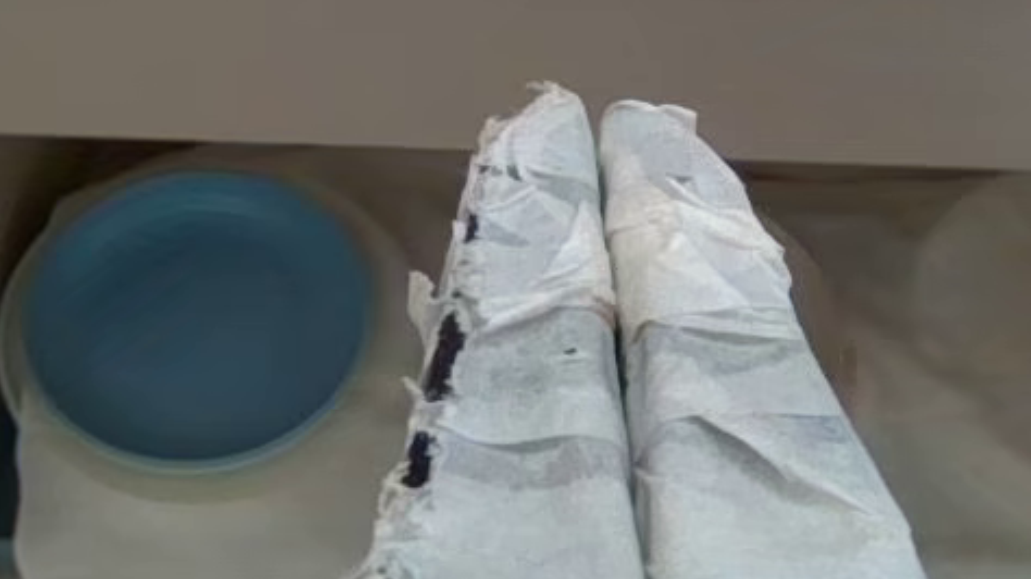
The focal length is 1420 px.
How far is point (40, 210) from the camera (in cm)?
88.1
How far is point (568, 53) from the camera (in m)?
0.438
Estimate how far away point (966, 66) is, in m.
0.440
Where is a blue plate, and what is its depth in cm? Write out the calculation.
Pixel: (196, 310)
Opposite edges: (18, 317), (375, 317)
Apparent size = 375 − 18 = 357 px
True size ≈ 20.3 cm
Distance from the camera = focal length × true size / apparent size = 1420 × 20.3 / 357 = 80.7 cm
